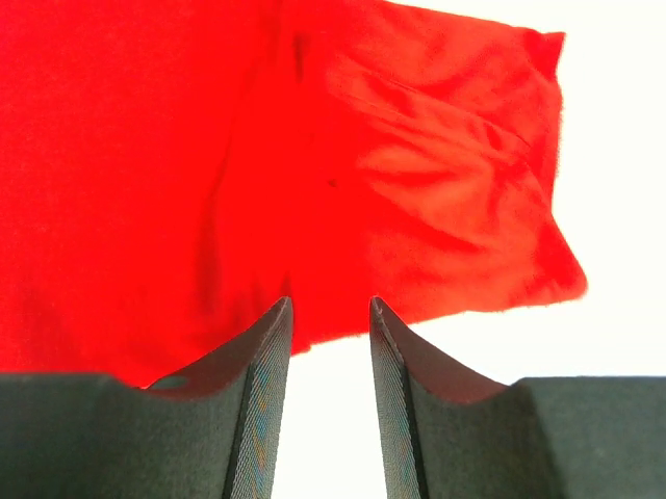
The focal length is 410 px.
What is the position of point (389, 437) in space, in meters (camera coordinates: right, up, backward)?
(0.012, -0.040, -0.089)

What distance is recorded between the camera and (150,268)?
0.187 metres

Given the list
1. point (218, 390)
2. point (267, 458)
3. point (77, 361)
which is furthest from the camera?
point (77, 361)

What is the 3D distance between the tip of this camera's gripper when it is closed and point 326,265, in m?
0.086

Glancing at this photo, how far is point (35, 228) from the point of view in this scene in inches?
6.54

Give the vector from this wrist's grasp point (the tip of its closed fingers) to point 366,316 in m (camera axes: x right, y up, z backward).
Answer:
(0.022, -0.019, -0.098)

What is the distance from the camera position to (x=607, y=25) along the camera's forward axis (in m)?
0.330

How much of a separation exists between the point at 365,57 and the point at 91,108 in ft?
0.476

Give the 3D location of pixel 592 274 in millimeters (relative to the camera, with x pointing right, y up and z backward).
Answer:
(227, -18, -355)

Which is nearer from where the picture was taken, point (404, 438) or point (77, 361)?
point (404, 438)

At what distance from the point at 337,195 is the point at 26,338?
16.0cm

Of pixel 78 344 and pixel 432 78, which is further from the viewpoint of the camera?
pixel 432 78

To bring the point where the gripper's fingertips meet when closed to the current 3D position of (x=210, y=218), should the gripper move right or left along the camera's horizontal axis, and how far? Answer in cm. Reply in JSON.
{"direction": "left", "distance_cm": 5.8}

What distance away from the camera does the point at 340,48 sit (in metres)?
0.225

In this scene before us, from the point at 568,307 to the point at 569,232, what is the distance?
6.4 centimetres

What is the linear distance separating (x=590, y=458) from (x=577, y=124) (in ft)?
1.273

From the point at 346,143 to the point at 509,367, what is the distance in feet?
0.708

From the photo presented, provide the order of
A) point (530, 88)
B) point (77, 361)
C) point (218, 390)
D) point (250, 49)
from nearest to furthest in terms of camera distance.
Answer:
1. point (218, 390)
2. point (77, 361)
3. point (250, 49)
4. point (530, 88)

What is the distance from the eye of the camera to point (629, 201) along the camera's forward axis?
0.326 metres

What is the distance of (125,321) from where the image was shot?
183 mm

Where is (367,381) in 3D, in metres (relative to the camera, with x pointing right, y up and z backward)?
(0.021, -0.078, -0.252)

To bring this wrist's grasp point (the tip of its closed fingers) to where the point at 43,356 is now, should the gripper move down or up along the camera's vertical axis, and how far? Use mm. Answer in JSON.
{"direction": "down", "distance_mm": 23}

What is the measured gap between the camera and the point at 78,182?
6.78 inches

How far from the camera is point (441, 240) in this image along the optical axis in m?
0.265

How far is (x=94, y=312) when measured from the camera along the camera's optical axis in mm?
177

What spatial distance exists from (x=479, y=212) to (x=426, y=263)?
56 millimetres

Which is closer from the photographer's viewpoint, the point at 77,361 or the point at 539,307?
the point at 77,361
